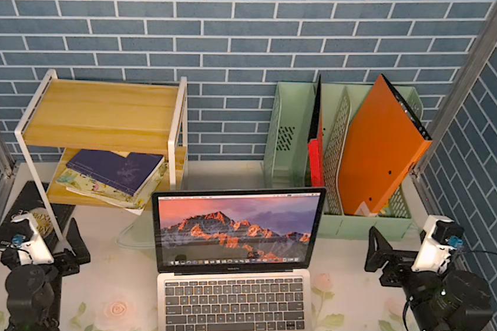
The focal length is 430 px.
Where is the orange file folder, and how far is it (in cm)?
(390, 148), 86.3 cm
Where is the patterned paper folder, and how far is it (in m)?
(342, 115), 1.060 m
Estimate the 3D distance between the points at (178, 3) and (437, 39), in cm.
59.5
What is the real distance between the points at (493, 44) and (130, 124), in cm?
82.4
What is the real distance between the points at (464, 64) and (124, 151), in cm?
82.3
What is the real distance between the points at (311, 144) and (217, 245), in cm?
28.2
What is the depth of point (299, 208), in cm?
76.2
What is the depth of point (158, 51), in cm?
100.1
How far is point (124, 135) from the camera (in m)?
0.813
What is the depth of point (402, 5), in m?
0.921
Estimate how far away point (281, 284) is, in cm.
86.1
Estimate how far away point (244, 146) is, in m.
1.229
